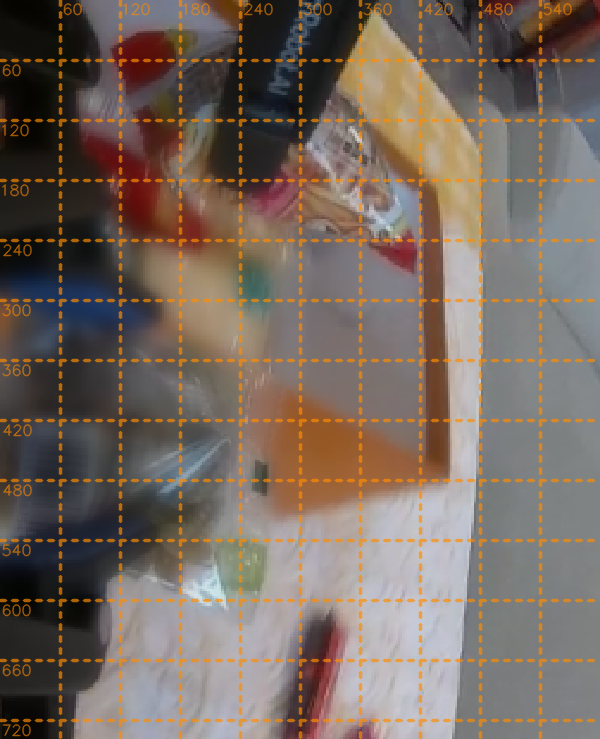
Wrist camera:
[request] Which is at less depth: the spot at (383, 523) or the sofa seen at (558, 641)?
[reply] Weighing the spot at (383, 523) against the sofa seen at (558, 641) for camera distance, the nearer is the spot at (383, 523).
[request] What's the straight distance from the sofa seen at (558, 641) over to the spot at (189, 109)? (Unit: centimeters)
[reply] The straight-line distance between the sofa seen at (558, 641) and the spot at (189, 109) is 69.9 centimeters.
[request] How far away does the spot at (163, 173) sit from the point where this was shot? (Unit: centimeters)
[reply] The z-distance from the camera to the spot at (163, 173) is 20.4 centimeters.
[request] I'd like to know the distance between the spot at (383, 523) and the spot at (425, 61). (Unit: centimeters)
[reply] The distance separating the spot at (383, 523) and the spot at (425, 61) is roughly 186.8 centimeters.
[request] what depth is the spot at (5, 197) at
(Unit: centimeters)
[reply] The estimated depth of the spot at (5, 197) from the camera is 7.1 centimeters.
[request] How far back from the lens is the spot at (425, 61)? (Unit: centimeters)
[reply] Seen from the camera, the spot at (425, 61) lies at a depth of 208.8 centimeters.
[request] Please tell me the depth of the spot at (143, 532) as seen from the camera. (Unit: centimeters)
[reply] The depth at the spot at (143, 532) is 12.7 centimeters.
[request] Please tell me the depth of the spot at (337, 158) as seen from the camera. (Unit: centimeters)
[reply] Relative to the camera, the spot at (337, 158) sits at a depth of 22.4 centimeters.
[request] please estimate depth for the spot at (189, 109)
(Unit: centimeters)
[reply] The spot at (189, 109) sits 21.0 centimeters from the camera.
